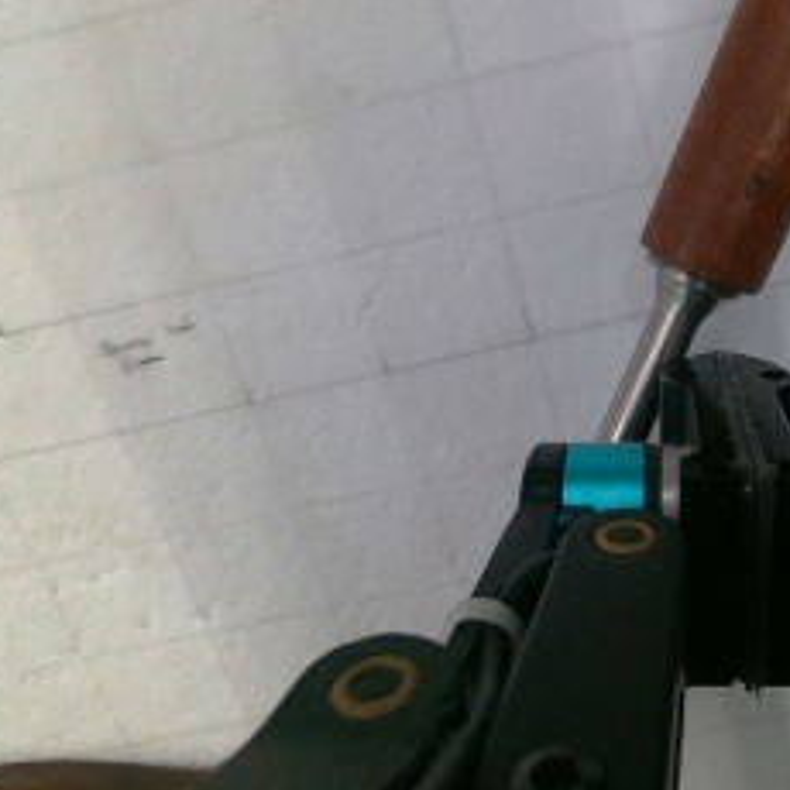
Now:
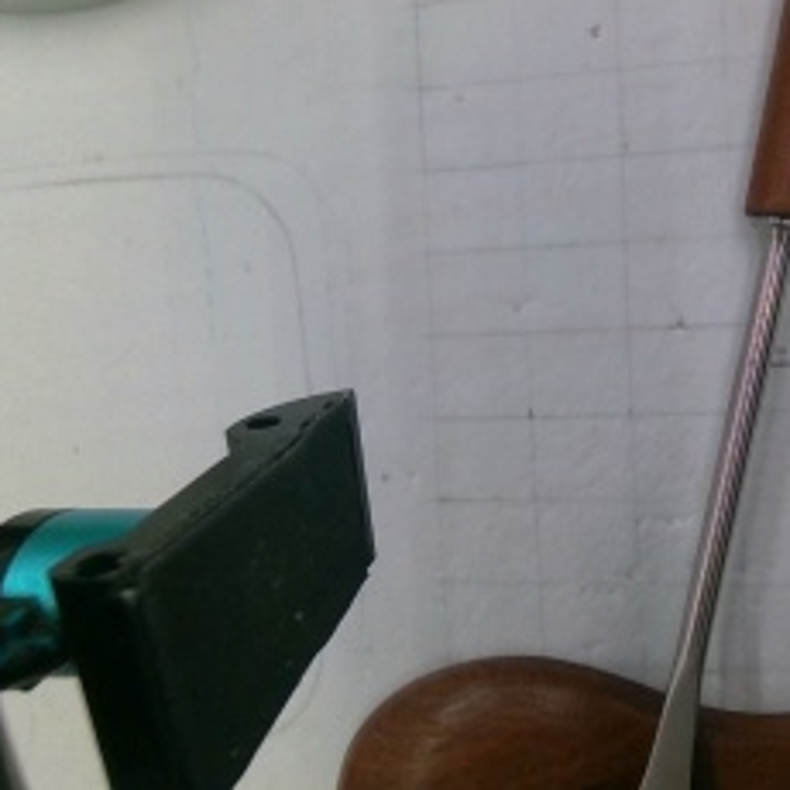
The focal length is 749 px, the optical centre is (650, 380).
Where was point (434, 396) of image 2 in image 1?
out of view
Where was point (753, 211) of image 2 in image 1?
moved
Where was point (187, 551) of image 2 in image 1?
on the gripper
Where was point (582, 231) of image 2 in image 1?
out of view
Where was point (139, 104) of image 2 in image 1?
out of view
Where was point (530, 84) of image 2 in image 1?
out of view
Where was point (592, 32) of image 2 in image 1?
out of view
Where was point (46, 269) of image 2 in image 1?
out of view
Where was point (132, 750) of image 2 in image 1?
on the gripper
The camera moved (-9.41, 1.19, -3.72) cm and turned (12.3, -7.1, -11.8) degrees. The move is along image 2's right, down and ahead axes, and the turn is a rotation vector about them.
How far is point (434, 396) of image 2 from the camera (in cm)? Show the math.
In image 1: out of view, so can't triangulate
Estimated depth ≈ 17.7 cm
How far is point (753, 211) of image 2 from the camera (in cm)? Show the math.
In image 1: it moved, so can't triangulate
Estimated depth ≈ 15.1 cm
